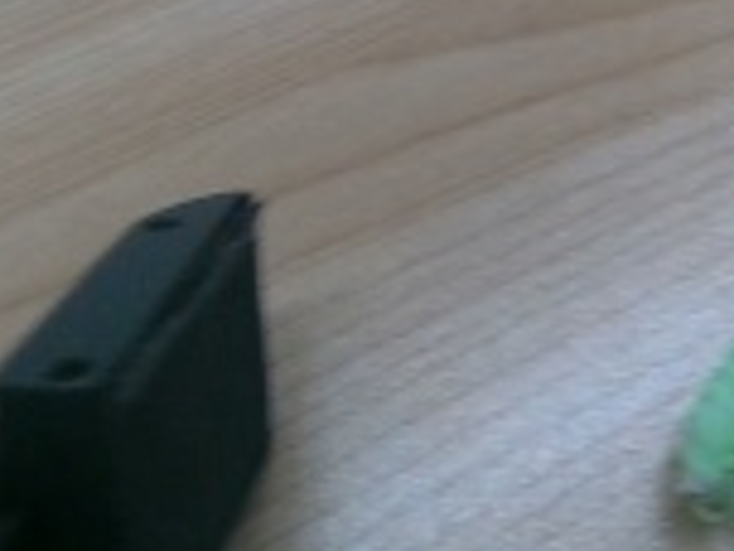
is the surface at (x=12, y=45) further away than 6.8 cm from cam
Reply YES or NO.

YES

Of the surface at (x=509, y=268) and the surface at (x=26, y=500), which sits deeper in the scene?

the surface at (x=509, y=268)

Answer this for the image: the surface at (x=586, y=50) closer to the camera than the surface at (x=668, y=471)? Reply YES or NO.

NO

More than 30 cm between the camera and the surface at (x=499, y=60)? Reply YES or NO.

NO

Quick one: depth of the surface at (x=692, y=161)?

11.6 cm

